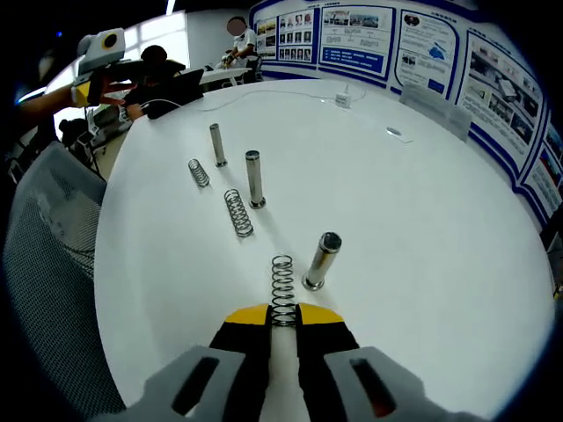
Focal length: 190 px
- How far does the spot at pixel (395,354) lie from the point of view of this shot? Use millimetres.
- Close to 91 mm.
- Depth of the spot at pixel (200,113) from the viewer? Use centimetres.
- I'd say 40.0 cm.
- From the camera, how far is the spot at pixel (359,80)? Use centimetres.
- I'd say 176.5 cm.
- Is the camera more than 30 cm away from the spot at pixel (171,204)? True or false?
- False
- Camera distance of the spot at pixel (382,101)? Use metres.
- 0.613 m, roughly.
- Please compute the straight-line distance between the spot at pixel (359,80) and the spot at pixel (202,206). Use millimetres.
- My estimate is 2591 mm.
